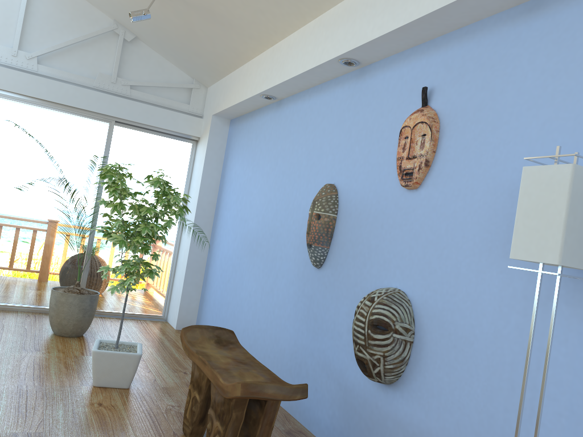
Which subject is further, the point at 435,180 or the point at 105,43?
the point at 105,43

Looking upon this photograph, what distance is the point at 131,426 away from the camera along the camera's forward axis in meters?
2.62

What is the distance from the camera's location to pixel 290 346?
332cm

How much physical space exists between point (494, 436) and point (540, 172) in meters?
0.99

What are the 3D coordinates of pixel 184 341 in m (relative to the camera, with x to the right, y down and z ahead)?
(-0.59, 0.68, 2.78)

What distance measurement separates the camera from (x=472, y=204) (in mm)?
2126

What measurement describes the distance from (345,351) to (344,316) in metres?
0.19

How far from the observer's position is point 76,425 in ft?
8.27

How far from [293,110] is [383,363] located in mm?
2213

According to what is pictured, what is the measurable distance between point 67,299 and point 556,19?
150 inches

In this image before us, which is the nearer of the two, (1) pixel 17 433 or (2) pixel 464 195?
(2) pixel 464 195

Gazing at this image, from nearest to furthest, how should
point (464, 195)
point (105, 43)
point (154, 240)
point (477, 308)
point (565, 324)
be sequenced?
point (565, 324)
point (477, 308)
point (464, 195)
point (154, 240)
point (105, 43)

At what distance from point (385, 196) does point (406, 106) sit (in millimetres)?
479

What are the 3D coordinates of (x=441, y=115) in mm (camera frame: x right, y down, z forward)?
(710, -486, 2389)

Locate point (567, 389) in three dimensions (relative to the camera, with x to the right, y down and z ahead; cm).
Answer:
(90, 56, 164)

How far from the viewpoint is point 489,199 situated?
2.05m

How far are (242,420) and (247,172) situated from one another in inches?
105

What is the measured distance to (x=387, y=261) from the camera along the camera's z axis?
2572 mm

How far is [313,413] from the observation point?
295 centimetres

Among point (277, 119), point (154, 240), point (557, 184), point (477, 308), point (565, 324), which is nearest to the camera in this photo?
point (557, 184)

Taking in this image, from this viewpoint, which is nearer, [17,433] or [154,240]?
[17,433]

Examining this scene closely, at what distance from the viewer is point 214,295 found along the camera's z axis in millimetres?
4803

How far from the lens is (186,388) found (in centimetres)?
334
